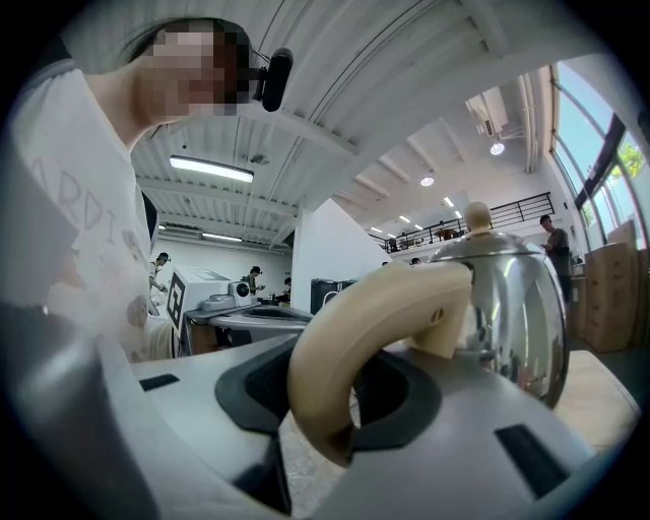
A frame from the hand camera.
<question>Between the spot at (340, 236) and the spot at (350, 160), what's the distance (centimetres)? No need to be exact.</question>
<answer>219</answer>
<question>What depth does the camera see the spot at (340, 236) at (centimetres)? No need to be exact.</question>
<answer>383</answer>
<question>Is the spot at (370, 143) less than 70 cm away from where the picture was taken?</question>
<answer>no</answer>
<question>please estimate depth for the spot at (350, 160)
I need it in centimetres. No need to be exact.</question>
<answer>174</answer>
